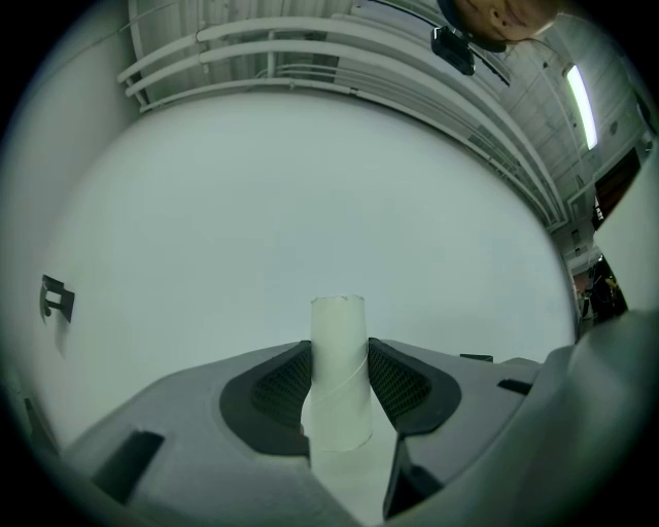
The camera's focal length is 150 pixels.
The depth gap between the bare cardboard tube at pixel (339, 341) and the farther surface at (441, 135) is 847 millimeters.
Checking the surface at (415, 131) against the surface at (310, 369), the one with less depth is the surface at (310, 369).
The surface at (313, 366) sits 101 millimeters from the camera.
